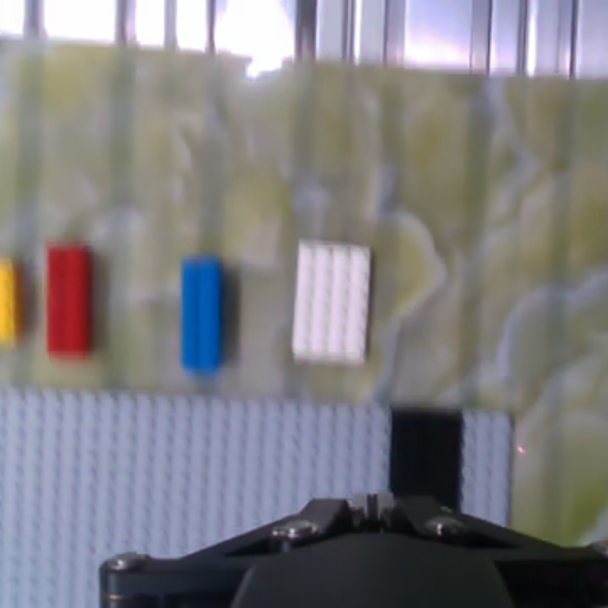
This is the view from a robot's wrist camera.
Which side of the red block at [66, 254] would I tap, left or right as seen in the image, to move it farther from the blue block at [201, 271]? Answer: right
In the camera image, the red block at [66, 254] is present on which side of the blue block at [201, 271]: left or right? Answer: left
